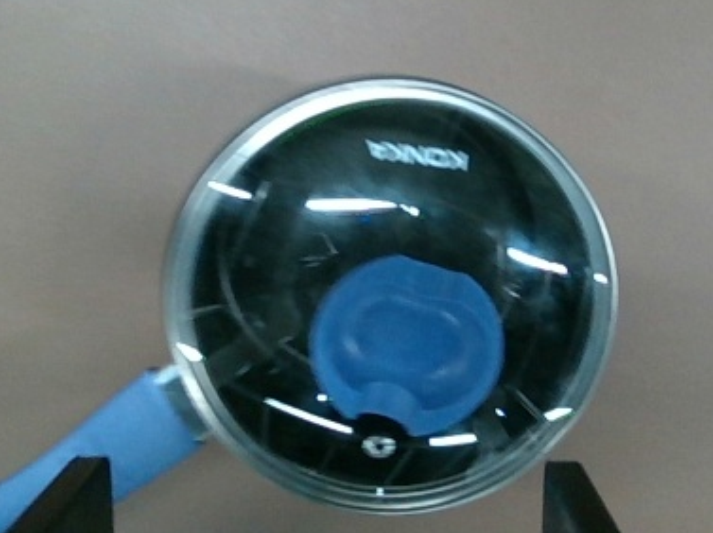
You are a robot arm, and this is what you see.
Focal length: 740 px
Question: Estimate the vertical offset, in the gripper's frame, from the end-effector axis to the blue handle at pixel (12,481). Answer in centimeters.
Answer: Move the gripper 5.7 centimeters down.

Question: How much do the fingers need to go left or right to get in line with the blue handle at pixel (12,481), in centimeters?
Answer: Should be 13.0 centimeters to the left.

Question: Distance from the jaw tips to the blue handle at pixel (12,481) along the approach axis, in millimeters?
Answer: 110 millimeters ahead.

